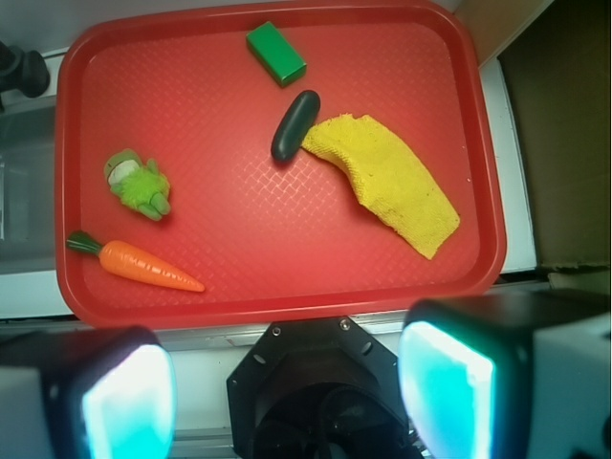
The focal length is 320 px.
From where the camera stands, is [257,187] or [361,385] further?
[257,187]

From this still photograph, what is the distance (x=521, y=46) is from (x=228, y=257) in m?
0.34

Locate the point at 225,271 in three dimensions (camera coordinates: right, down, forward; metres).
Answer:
(-0.059, 0.034, 0.286)

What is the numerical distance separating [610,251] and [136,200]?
0.38 metres

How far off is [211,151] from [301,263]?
13.4 centimetres

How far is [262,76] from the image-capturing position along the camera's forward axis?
0.30 metres

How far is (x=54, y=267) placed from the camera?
28.8cm

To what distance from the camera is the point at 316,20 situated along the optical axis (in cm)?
30.1

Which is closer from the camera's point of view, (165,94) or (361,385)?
(361,385)

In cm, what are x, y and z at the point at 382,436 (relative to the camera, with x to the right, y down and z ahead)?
(5.5, 12.2, 18.3)

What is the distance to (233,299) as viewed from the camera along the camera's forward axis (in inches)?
11.20

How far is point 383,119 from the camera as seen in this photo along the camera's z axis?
299mm

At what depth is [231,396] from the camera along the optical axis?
25.4cm

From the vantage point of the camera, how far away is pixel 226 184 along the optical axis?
292 millimetres

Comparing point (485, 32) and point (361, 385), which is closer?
point (361, 385)

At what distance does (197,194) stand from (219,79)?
11.4 cm

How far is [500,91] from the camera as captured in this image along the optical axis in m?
0.30

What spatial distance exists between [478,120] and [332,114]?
138 mm

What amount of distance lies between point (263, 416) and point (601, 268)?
284 mm

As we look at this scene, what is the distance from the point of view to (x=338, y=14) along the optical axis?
0.980 ft

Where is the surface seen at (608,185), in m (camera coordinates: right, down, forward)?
(0.243, -0.037, 0.214)
